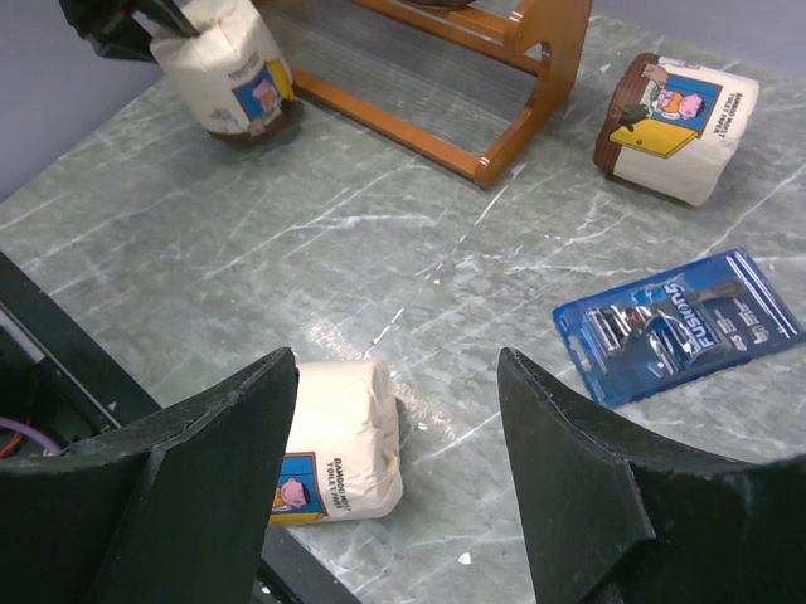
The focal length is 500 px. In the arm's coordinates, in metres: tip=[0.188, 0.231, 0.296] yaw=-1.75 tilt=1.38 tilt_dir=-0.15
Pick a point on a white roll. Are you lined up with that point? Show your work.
White roll: pixel (340, 475)
Spot straight below the gripper: (454, 490)
Error right in the image ≈ -0.067 m
Error up in the image ≈ -0.003 m
Image right, in the arm's axes = (cos(yaw), sin(yaw)) = (cos(-1.75), sin(-1.75)) = (-0.178, -0.984)
Image up, in the arm's axes = (-sin(yaw), cos(yaw)) = (0.984, -0.178)
Move = error right × image right + error up × image up = -0.067 × (-0.178, -0.984) + (-0.003) × (0.984, -0.178) = (0.009, 0.066) m
Target = tip + move = (0.188, 0.231) + (0.009, 0.066) = (0.197, 0.297) m
Distance to move = √(0.009² + 0.066²) = 0.067 m
Lined up (within 0.02 m)? 0.067 ≥ 0.02, so no
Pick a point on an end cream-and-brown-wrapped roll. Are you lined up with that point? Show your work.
End cream-and-brown-wrapped roll: pixel (678, 113)
Spot straight below the gripper: (454, 490)
Error right in the image ≈ 0.211 m
Error up in the image ≈ 0.294 m
Image right, in the arm's axes = (cos(yaw), sin(yaw)) = (cos(-1.75), sin(-1.75)) = (-0.178, -0.984)
Image up, in the arm's axes = (-sin(yaw), cos(yaw)) = (0.984, -0.178)
Move = error right × image right + error up × image up = 0.211 × (-0.178, -0.984) + 0.294 × (0.984, -0.178) = (0.252, -0.260) m
Target = tip + move = (0.188, 0.231) + (0.252, -0.260) = (0.440, -0.029) m
Distance to move = √(0.252² + (-0.260)²) = 0.362 m
Lined up (within 0.02 m)? 0.362 ≥ 0.02, so no
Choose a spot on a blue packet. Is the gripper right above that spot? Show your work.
Blue packet: pixel (642, 339)
Spot straight below the gripper: (454, 490)
Error right in the image ≈ 0.170 m
Error up in the image ≈ 0.122 m
Image right, in the arm's axes = (cos(yaw), sin(yaw)) = (cos(-1.75), sin(-1.75)) = (-0.178, -0.984)
Image up, in the arm's axes = (-sin(yaw), cos(yaw)) = (0.984, -0.178)
Move = error right × image right + error up × image up = 0.170 × (-0.178, -0.984) + 0.122 × (0.984, -0.178) = (0.090, -0.189) m
Target = tip + move = (0.188, 0.231) + (0.090, -0.189) = (0.278, 0.042) m
Distance to move = √(0.090² + (-0.189)²) = 0.209 m
Lined up (within 0.02 m)? 0.209 ≥ 0.02, so no
